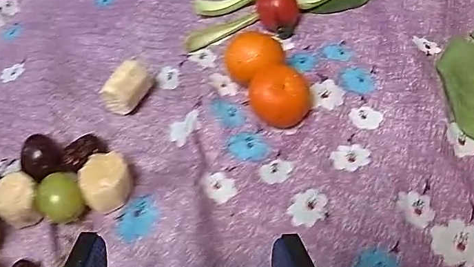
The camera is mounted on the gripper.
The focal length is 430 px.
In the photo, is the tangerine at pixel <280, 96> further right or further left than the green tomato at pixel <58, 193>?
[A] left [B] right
[B]

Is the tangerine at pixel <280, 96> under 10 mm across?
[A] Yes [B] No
[B]

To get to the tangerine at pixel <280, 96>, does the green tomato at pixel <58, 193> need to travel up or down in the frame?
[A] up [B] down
[A]

